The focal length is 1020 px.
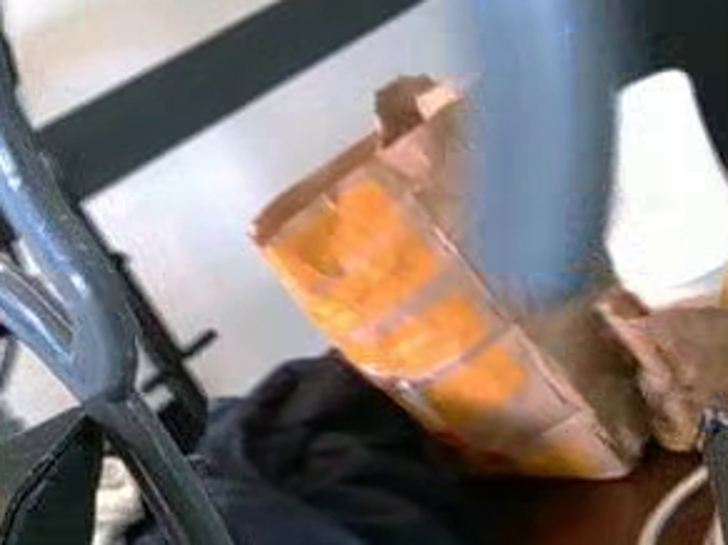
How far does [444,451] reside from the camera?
753mm

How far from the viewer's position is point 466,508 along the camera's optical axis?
0.707 metres

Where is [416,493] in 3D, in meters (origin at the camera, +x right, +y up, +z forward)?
(0.035, -0.151, 0.688)

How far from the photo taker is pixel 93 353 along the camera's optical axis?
4.17 inches

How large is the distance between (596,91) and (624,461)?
0.640 metres

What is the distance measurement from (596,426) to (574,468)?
4.5 centimetres

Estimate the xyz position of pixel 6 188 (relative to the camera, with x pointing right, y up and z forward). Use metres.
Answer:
(-0.036, 0.008, 0.101)

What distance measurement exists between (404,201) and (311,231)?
69 millimetres

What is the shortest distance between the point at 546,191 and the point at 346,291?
23.39 inches

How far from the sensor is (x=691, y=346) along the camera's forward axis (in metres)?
0.642

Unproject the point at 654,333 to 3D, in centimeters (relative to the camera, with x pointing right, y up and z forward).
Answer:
(18.2, -3.9, 64.3)

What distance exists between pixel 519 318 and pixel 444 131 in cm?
13.1

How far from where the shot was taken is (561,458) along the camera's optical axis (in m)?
0.707

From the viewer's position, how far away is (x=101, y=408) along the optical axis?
107 mm

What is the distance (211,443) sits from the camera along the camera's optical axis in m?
0.724

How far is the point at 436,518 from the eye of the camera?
674 millimetres

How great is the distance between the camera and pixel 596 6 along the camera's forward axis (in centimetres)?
8.1

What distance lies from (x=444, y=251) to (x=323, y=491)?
176 millimetres
